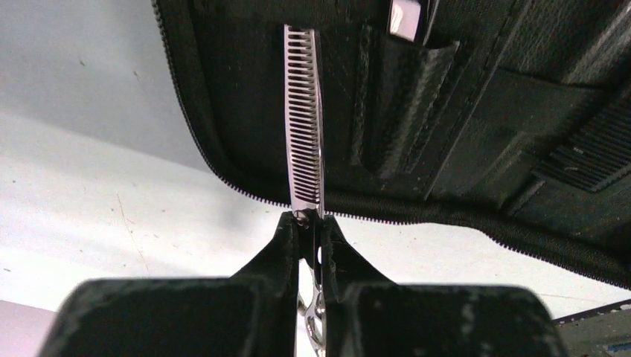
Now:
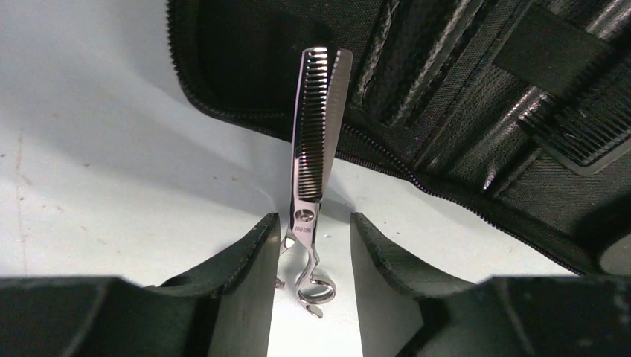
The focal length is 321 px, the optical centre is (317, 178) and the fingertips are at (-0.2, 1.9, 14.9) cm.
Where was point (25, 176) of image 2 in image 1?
[129, 219]
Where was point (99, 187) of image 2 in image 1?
[176, 222]
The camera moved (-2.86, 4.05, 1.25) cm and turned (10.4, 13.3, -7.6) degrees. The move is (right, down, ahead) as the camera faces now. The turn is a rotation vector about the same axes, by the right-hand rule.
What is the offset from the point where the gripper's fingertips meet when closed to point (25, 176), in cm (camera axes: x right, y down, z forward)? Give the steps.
Same point in image 1: (129, 219)
Lens distortion: small
With the camera's turn undone = (129, 219) rotated by (-10.4, -13.3, 7.6) degrees = (-9, 257)
Disparity in y = 257 - 176 = 81 px
Pixels from centre = 257 - 178 = 79 px
Depth = (focal length × move down - pixels from centre × move ahead) / disparity = (321 × 4.05 - 79 × 1.25) / 81 = (1300.05 - 98.75) / 81 = 1201.3 / 81 = 14.8 cm
Right of the camera = (x - centre x) × depth / focal length = (25 - 317) × 14.8 / 321 = -13.5 cm
Down from the camera = (y - centre y) × depth / focal length = (176 - 178) × 14.8 / 321 = -0.1 cm
From the fingertips = (right, down, depth) - fingertips = (-13.5, -0.1, 14.8) - (-0.2, 1.9, 14.9) = (-13.3, -2.0, -0.1) cm
Between the fingers? no
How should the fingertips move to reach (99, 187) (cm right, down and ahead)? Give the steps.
Same point in image 1: (176, 222)
Lens distortion: small
With the camera's turn undone = (176, 222) rotated by (-10.4, -13.3, 7.6) degrees = (56, 266)
Disparity in y = 266 - 187 = 79 px
Pixels from centre = 266 - 178 = 88 px
Depth = (focal length × move down - pixels from centre × move ahead) / disparity = (321 × 4.05 - 88 × 1.25) / 79 = (1300.05 - 110) / 79 = 1190.05 / 79 = 15.1 cm
Right of the camera = (x - centre x) × depth / focal length = (99 - 317) × 15.1 / 321 = -10.3 cm
Down from the camera = (y - centre y) × depth / focal length = (187 - 178) × 15.1 / 321 = 0.4 cm
From the fingertips = (right, down, depth) - fingertips = (-10.3, 0.4, 15.1) - (-0.2, 1.9, 14.9) = (-10.1, -1.5, 0.2) cm
Between the fingers? no
